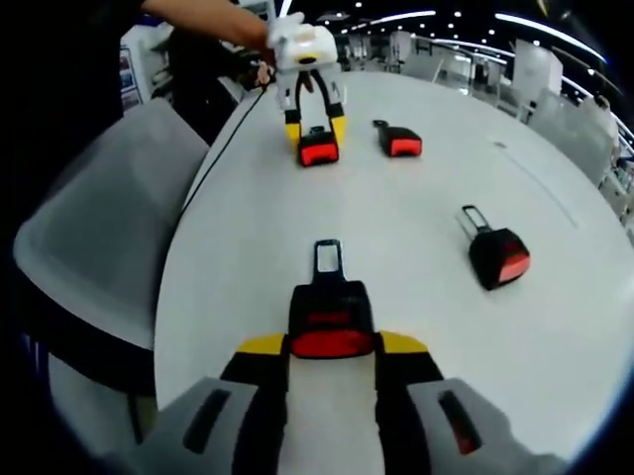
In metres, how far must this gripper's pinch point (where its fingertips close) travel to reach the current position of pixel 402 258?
0.083

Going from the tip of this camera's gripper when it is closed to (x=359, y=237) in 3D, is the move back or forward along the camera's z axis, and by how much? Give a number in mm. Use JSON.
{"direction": "forward", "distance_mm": 53}

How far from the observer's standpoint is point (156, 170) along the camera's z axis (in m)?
0.232

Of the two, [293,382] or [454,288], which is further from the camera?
[454,288]

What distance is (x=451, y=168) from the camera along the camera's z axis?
239 millimetres

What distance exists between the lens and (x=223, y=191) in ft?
0.828

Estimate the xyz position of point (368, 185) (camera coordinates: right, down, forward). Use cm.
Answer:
(4.8, -6.2, 22.4)

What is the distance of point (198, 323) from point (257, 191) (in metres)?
0.164

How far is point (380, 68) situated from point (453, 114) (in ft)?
19.707

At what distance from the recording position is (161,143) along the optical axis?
252mm

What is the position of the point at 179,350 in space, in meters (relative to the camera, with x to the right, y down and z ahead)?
(-0.119, 0.090, 0.122)

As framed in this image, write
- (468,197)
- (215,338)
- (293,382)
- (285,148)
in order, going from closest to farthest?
(293,382) → (215,338) → (468,197) → (285,148)

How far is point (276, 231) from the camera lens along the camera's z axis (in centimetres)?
19.3

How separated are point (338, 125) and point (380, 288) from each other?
228mm

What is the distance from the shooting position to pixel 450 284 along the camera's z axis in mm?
140

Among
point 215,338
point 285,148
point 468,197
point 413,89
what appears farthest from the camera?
point 413,89

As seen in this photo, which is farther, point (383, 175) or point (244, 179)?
point (244, 179)

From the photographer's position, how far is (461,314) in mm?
123

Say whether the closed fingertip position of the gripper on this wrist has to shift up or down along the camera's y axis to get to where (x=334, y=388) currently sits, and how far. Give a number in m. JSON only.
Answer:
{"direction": "down", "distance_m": 0.029}

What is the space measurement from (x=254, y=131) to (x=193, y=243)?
322mm

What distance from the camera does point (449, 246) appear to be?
0.161 metres

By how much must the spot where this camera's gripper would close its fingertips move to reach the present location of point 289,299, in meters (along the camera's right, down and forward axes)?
(-0.030, -0.019, 0.023)

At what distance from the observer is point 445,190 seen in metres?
0.209

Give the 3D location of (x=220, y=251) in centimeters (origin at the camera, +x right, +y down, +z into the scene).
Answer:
(-10.1, 1.0, 18.5)

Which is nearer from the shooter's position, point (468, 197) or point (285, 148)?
point (468, 197)

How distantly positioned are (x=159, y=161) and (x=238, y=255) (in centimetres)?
24.7

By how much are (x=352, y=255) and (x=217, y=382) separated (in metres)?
0.133
